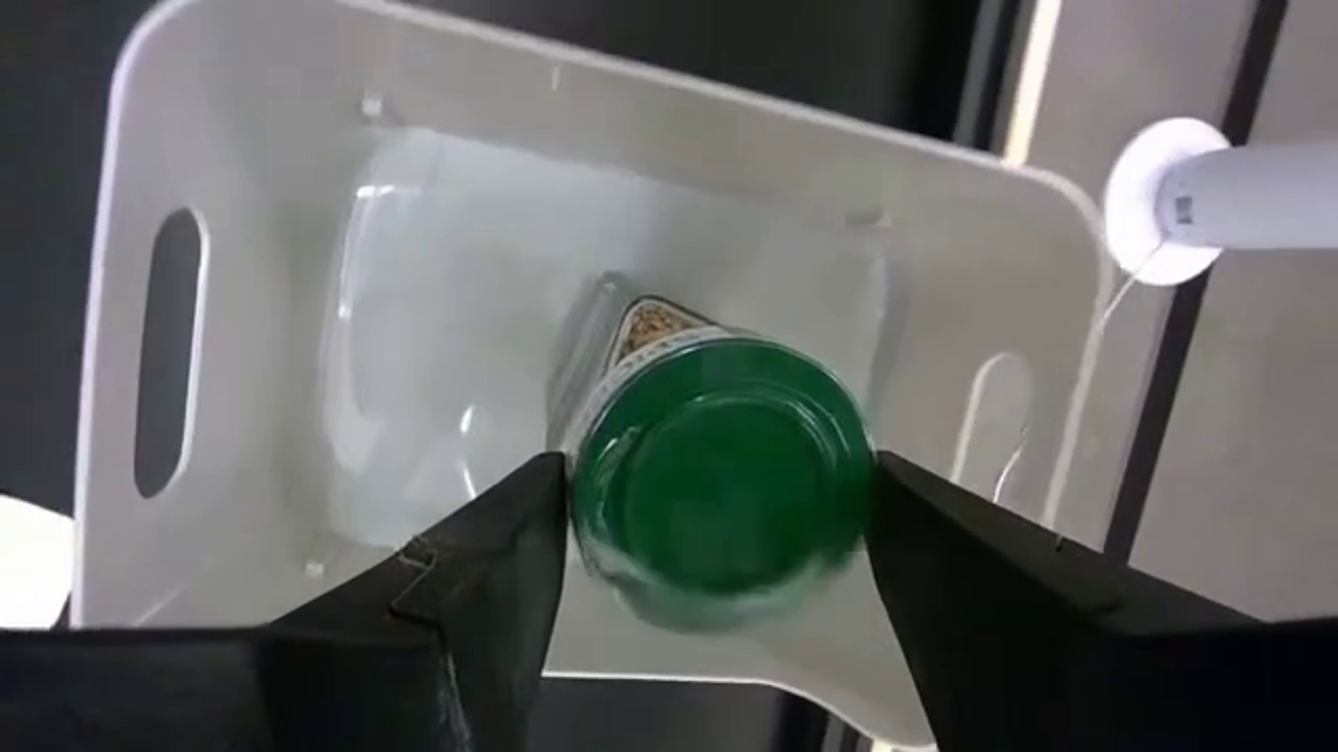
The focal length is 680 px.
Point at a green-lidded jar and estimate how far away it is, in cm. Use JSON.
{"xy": [718, 448], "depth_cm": 9.8}
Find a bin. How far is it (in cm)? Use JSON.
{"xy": [421, 163], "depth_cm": 19.1}
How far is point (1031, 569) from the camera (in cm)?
6.8
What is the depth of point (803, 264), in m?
0.218
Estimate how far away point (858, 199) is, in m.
0.180
